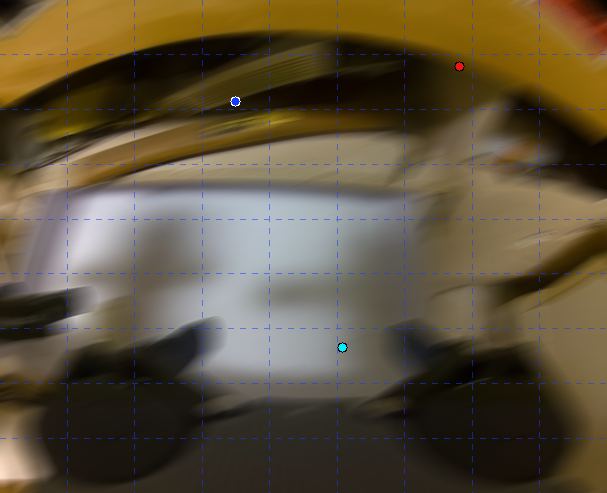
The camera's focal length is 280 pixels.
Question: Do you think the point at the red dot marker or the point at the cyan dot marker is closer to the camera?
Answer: the point at the red dot marker

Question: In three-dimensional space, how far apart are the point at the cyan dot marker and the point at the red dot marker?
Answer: about 24.6 cm

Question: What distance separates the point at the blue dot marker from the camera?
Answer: about 22.9 cm

